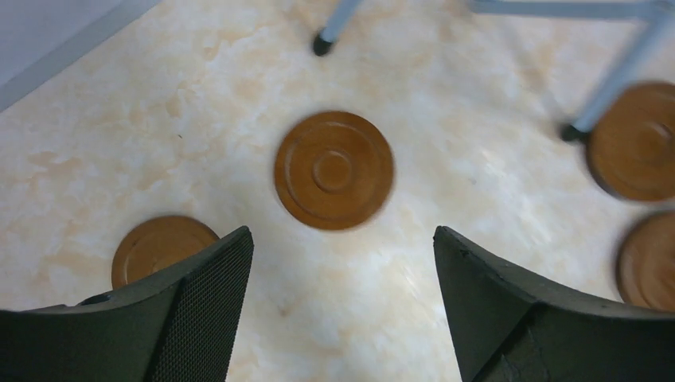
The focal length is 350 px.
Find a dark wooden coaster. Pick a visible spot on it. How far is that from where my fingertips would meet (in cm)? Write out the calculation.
Where the fingertips would meet: pixel (343, 235), depth ≈ 14.9 cm
Dark wooden coaster: pixel (631, 143), depth ≈ 30.8 cm
Forward = object depth - fingertip depth = 30.8 - 14.9 = 15.9 cm
Right of the fingertips ≈ 26.2 cm
Down from the fingertips ≈ -6.2 cm
Straight-line distance = √(forward² + right² + down²) = √(15.9² + 26.2² + (-6.2)²) = 31.3 cm
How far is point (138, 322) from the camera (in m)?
0.065
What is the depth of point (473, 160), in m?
0.319
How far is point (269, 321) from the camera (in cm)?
32.3
